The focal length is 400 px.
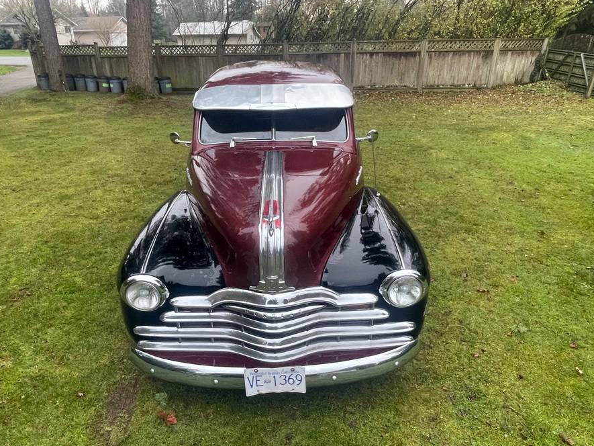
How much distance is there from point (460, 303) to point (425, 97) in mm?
10905

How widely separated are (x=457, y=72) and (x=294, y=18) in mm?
6125

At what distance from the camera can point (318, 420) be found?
2626mm

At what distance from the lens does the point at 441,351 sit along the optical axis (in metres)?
3.19

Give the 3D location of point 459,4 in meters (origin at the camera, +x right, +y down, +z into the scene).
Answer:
(5.56, -7.47, 14.04)

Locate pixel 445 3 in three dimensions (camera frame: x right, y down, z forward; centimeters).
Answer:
(516, -762, 1426)

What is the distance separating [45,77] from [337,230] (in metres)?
16.3

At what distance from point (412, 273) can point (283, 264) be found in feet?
2.61

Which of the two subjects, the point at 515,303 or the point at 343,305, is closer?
the point at 343,305

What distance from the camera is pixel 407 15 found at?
14611mm

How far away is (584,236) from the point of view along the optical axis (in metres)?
4.83

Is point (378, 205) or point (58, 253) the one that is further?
point (58, 253)

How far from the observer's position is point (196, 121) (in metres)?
3.93

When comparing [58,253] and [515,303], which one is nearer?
[515,303]

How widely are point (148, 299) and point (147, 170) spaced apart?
17.0 feet

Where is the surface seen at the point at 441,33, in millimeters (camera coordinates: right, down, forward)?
(5140, -6724, 14529)

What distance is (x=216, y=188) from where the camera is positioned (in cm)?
309

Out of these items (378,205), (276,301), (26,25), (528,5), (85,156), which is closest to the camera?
(276,301)

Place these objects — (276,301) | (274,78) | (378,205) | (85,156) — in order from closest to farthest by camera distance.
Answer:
(276,301) → (378,205) → (274,78) → (85,156)

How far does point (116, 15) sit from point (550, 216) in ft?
168

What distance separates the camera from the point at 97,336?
3.32 metres

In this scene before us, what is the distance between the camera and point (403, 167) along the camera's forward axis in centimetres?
720

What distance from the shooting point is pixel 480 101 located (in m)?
12.6
